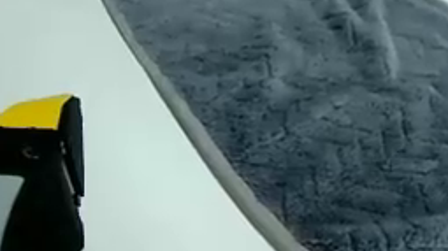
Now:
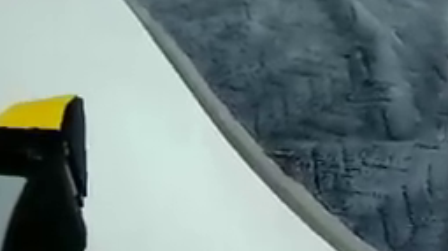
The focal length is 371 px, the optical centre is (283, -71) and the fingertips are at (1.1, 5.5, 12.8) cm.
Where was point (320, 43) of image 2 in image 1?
[349, 99]
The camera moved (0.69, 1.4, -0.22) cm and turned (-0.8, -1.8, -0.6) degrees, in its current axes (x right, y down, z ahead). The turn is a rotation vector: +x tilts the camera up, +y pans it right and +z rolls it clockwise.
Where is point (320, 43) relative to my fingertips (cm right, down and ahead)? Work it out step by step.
In image 1: (349, 99)
Lens distortion: too large to triangulate
Depth ~ 26.8 cm
Right of the camera ~ 2.8 cm
Down from the camera ~ 8.5 cm
From the fingertips = (right, down, depth) - fingertips = (2.8, 8.5, 26.8) - (1.1, 5.5, 12.8) = (1.7, 3.0, 14.0) cm
Between the fingers? no
